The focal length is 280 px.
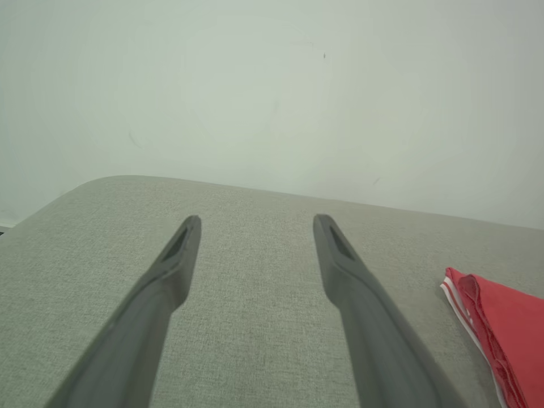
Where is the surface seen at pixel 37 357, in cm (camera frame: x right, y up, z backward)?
(-17.3, -11.4, -17.8)

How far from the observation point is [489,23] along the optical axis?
0.536 metres

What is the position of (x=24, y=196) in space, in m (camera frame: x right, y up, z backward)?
(-0.641, 0.020, -0.647)

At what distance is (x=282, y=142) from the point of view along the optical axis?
2.040ft

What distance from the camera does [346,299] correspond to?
78 millimetres

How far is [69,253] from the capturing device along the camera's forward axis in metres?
0.273

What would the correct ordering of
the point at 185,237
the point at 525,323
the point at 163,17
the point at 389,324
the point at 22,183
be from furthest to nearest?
the point at 22,183 > the point at 163,17 > the point at 525,323 > the point at 185,237 > the point at 389,324

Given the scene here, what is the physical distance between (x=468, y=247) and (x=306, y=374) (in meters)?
0.339

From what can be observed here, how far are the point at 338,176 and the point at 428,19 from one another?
342mm

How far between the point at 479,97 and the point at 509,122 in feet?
0.327

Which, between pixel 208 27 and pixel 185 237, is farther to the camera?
pixel 208 27

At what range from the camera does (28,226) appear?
0.319m

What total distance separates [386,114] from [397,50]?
0.121m

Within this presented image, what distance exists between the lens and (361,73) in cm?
57.0

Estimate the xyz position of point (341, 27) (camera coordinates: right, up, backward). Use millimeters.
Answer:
(133, 337, -535)

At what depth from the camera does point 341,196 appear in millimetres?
681

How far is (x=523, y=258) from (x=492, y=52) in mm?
417

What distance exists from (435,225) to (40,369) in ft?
1.741

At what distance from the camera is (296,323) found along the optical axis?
23.6 cm

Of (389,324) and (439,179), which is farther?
(439,179)

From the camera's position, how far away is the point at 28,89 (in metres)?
0.547

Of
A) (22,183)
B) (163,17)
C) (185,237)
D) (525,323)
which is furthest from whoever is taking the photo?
(22,183)

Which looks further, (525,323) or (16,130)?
(16,130)
